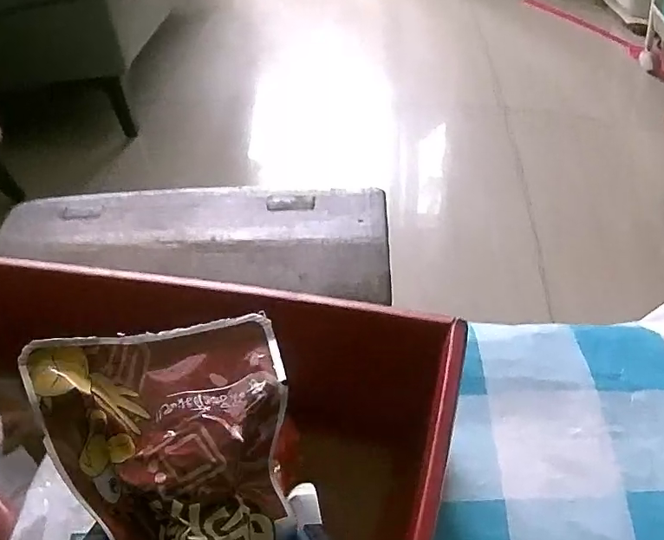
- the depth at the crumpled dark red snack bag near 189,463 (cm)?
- Roughly 13.0 cm
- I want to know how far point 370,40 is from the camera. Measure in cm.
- Roughly 124.0 cm
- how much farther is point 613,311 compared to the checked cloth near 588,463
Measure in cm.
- Roughly 43.8 cm
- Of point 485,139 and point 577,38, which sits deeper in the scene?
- Point 577,38
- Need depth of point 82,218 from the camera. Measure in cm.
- Roughly 43.1 cm
